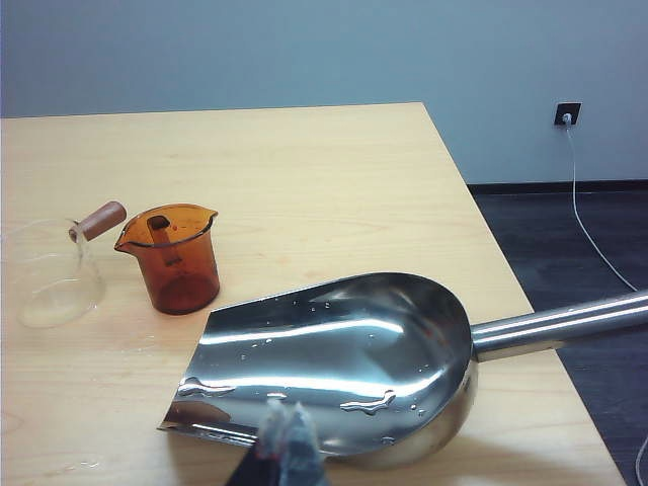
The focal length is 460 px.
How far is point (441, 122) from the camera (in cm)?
178.9
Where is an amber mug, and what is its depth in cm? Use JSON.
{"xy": [163, 248], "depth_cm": 29.5}
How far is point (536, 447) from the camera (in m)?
0.236
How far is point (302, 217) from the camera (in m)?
0.440
